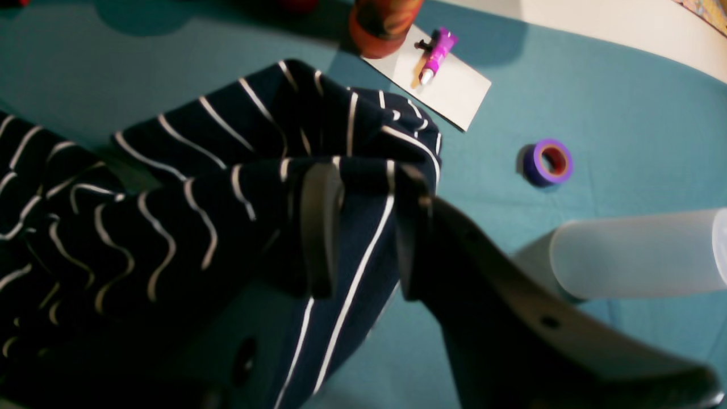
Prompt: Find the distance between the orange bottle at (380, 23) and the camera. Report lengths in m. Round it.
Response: 0.28 m

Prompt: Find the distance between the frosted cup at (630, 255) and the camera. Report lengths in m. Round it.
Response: 0.26 m

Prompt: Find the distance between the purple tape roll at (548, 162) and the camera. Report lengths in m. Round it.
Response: 0.35 m

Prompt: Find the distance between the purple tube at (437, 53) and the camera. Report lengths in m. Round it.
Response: 0.34 m

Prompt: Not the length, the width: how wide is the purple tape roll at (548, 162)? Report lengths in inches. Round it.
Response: 2 in

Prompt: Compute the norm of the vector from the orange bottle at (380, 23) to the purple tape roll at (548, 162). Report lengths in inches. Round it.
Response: 9 in

